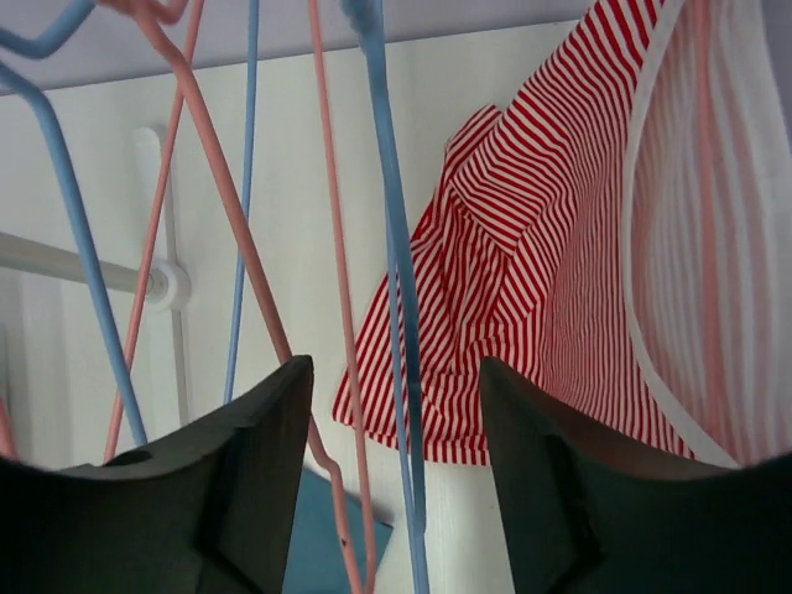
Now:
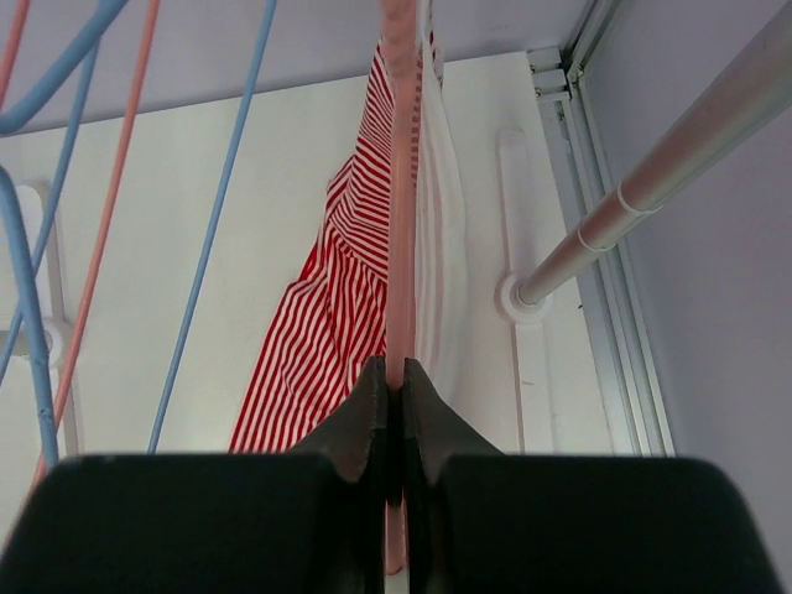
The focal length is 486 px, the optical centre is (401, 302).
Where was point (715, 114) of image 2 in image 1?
out of view
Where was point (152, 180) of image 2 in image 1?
[267, 129]
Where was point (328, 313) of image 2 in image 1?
[442, 275]
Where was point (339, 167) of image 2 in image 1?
[458, 126]
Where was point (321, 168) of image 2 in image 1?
[438, 126]
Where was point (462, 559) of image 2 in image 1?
on the gripper
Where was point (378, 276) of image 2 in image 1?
[494, 241]
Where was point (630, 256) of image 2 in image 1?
hidden
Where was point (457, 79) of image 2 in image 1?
hidden
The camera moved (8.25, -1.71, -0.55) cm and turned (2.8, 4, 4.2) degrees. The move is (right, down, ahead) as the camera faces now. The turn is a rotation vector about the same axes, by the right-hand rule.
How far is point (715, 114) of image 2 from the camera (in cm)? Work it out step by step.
Match in image 1: out of view, so can't triangulate
Estimated depth ≈ 14.6 cm
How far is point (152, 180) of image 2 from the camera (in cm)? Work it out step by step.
Match in image 1: (267, 129)
Lens distortion: small
With the camera's turn undone = (267, 129) rotated by (-2.8, -4, -4.2) degrees = (221, 163)
Parallax in x = 221 - 152 = 69 px
Pixels from centre = 221 - 401 = -180 px
Depth = (focal length × move right - pixels from centre × move ahead) / parallax = (486 × 8.25 - (-180) × (-0.55)) / 69 = (4009.5 - 99) / 69 = 3910.5 / 69 = 56.7 cm
